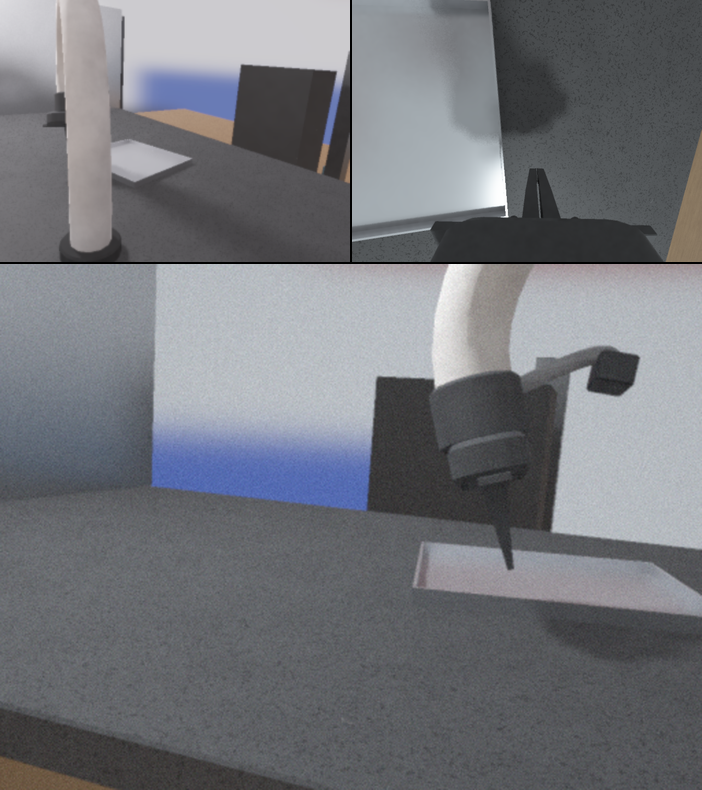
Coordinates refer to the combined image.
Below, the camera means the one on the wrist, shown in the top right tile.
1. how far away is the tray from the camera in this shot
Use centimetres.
Around 16.8cm
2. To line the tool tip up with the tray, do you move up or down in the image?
Up
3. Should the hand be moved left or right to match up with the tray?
Left
